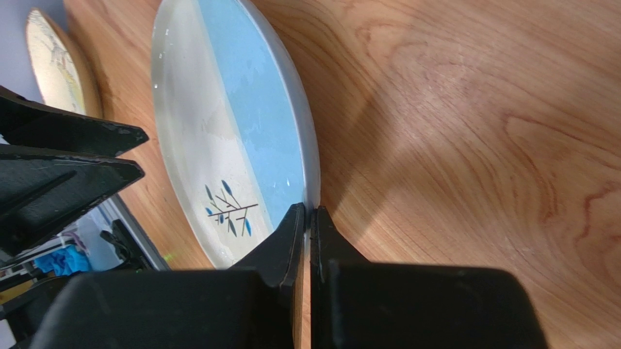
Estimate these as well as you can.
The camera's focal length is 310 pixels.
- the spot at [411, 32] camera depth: 14 centimeters
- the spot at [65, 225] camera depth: 19 centimeters
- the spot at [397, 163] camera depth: 16 centimeters
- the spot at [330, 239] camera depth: 10 centimeters
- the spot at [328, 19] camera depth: 16 centimeters
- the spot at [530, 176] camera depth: 12 centimeters
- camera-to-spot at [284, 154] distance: 19 centimeters
